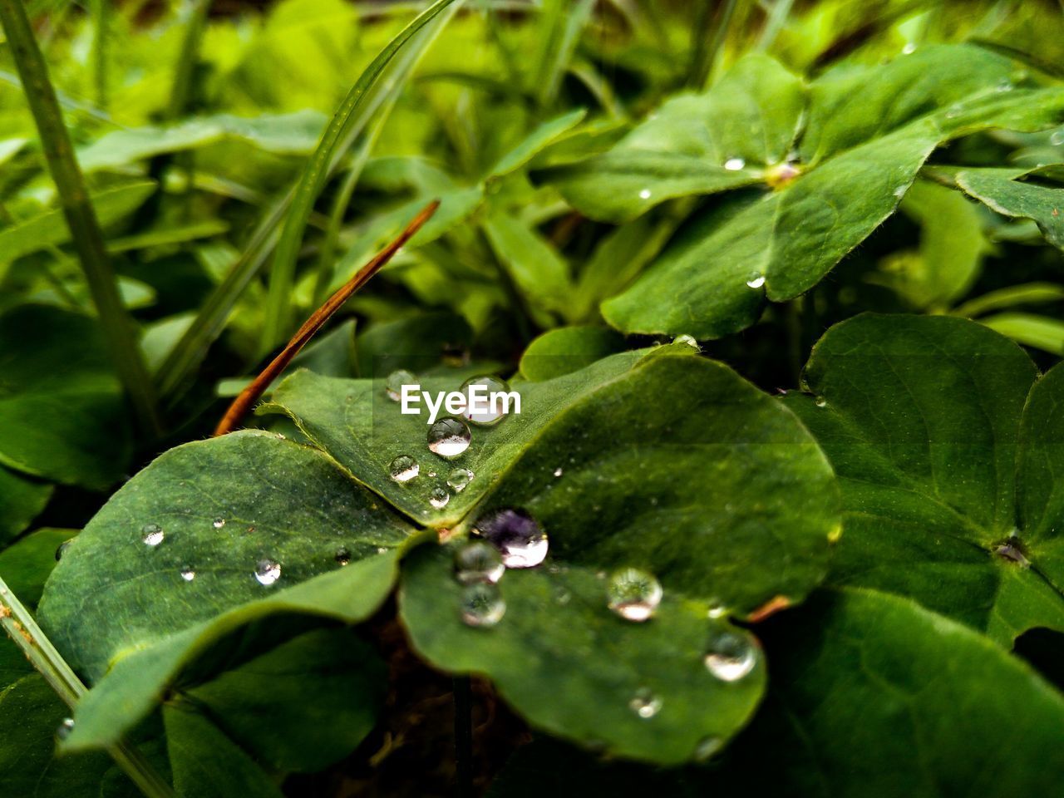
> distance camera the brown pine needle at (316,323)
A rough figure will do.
Around 7cm.
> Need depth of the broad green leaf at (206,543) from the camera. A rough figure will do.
5cm from the camera.
